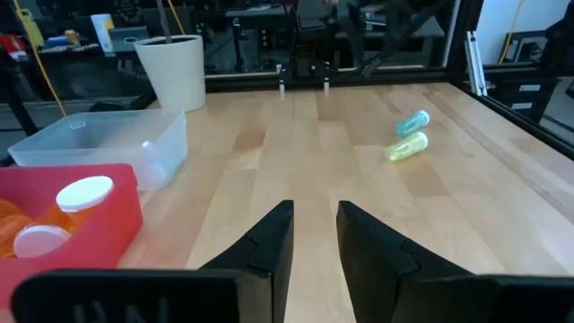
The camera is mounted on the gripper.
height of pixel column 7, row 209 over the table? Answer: It's 0.035m up.
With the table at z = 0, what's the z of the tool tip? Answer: I'd estimate 0.131m.
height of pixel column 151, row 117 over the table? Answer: Its height is 0.052m.
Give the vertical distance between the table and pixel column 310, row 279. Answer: Its height is 0.000m.
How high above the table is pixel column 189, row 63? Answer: It's 0.093m up.
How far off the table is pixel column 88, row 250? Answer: It's 0.044m up.
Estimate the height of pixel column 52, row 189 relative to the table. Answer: Its height is 0.039m.
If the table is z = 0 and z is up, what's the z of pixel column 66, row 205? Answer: Its height is 0.063m.
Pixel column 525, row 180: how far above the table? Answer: It's 0.000m up.
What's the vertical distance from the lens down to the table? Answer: It's 0.205m up.
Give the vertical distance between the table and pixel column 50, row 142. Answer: It's 0.050m up.
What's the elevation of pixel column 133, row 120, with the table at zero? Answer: Its height is 0.049m.
